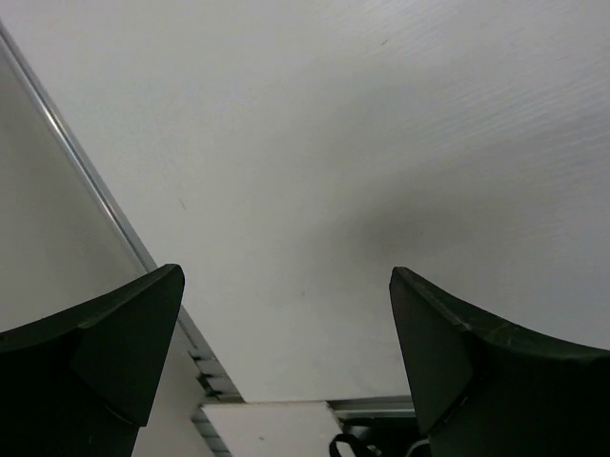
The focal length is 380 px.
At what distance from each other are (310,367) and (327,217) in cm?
17.7

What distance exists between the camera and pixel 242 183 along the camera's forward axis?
12.70 inches

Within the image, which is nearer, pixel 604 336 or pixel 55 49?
pixel 604 336

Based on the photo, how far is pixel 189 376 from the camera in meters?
0.524

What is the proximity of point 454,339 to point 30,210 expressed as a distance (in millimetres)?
464

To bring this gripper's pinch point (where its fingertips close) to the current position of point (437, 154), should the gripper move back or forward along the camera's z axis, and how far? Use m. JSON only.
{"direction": "forward", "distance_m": 0.105}

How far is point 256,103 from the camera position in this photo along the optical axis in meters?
0.286

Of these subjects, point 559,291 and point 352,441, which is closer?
point 559,291

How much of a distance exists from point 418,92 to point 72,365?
0.238 m

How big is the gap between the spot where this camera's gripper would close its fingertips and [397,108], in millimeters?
160

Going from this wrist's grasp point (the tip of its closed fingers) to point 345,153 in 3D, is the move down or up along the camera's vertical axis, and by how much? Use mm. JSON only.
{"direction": "up", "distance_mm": 75}

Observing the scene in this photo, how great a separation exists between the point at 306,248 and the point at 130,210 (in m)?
0.198

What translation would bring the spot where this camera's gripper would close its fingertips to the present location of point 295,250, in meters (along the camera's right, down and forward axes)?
(0.004, 0.000, 0.184)

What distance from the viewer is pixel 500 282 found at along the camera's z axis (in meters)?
0.277

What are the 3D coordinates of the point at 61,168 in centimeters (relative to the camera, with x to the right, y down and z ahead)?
(-28.2, -7.5, 44.1)

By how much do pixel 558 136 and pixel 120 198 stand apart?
38.1 cm

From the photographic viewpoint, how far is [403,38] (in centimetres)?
23.1

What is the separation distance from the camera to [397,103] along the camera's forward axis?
24.9cm

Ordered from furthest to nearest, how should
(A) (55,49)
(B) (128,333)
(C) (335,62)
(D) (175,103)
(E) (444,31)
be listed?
(A) (55,49)
(D) (175,103)
(C) (335,62)
(E) (444,31)
(B) (128,333)

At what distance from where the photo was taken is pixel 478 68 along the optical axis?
224mm

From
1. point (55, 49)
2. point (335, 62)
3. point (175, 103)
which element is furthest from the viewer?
point (55, 49)

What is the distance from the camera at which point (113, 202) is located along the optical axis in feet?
1.375

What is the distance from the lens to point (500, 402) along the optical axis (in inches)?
2.68

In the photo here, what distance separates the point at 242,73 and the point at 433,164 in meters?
0.154

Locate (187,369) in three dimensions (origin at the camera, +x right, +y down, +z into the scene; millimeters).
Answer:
(-155, 194, 524)

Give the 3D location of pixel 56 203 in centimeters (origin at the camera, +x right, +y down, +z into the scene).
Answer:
(-28.0, -3.4, 43.1)

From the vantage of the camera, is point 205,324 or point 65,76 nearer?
point 65,76
